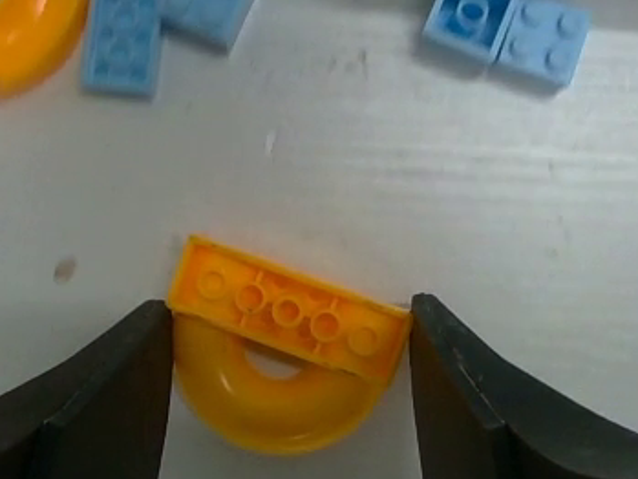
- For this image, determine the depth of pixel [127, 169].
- 15.8 cm.
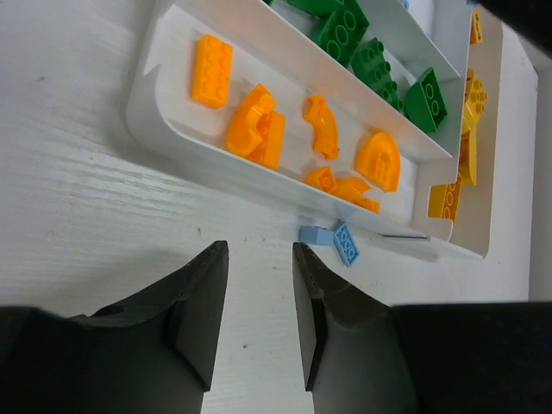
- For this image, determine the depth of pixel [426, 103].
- 28.3 cm.
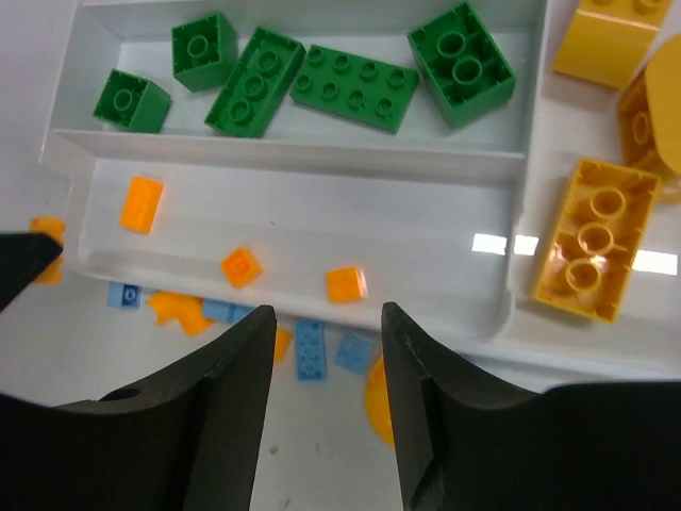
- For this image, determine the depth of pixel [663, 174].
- 16.7 cm.
